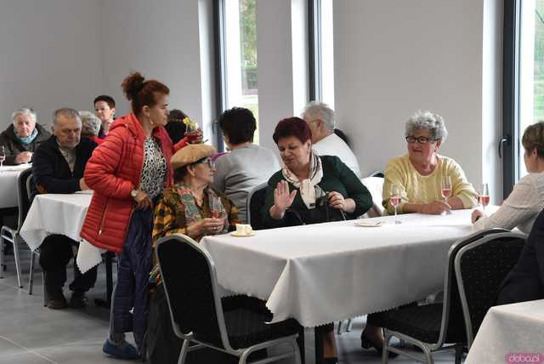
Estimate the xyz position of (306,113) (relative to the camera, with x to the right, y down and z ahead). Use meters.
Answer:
(0.23, -0.45, 5.33)

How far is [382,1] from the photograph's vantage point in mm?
6156

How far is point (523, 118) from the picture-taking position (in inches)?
215

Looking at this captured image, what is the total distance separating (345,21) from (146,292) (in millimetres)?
3270

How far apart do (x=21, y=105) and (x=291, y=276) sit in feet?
24.5

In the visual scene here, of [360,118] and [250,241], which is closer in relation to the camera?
[250,241]

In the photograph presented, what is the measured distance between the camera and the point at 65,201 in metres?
5.26

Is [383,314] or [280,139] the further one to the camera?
[280,139]

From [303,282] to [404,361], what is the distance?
126 centimetres

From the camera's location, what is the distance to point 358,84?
6496 mm

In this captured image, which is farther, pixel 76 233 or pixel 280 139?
pixel 76 233

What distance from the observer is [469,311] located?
292 cm

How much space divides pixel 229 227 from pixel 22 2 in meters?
6.72

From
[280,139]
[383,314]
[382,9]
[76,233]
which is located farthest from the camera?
[382,9]

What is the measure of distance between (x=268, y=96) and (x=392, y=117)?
1.66 meters

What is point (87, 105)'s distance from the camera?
1027 centimetres

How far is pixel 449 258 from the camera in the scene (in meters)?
2.90

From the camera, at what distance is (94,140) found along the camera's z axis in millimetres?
6082

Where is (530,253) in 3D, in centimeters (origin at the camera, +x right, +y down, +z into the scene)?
(79, 22, 247)

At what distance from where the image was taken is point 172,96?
888 cm

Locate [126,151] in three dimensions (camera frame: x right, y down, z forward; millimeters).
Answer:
(-759, -157, 4215)

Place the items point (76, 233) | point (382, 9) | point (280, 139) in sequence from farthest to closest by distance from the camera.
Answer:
point (382, 9), point (76, 233), point (280, 139)

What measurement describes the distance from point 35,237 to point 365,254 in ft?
10.2
